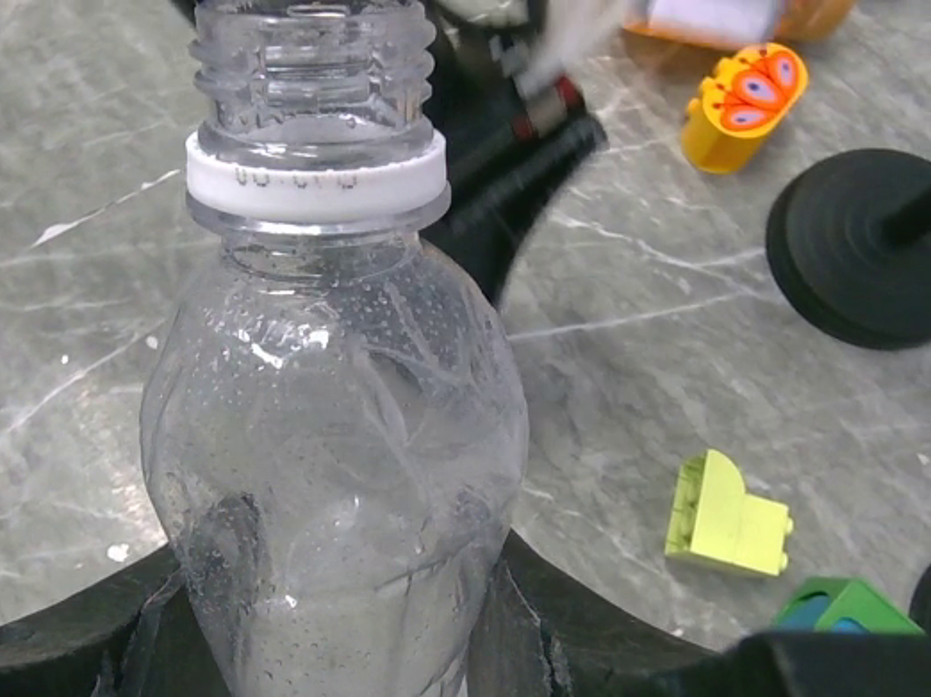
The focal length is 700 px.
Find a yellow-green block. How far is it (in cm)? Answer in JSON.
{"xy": [726, 526], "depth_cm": 30.1}
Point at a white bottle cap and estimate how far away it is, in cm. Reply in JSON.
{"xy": [396, 188], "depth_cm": 7.6}
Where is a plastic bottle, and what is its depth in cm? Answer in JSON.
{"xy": [334, 410], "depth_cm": 8.2}
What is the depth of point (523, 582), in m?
0.09
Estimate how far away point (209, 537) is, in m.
0.09
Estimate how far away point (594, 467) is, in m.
0.34
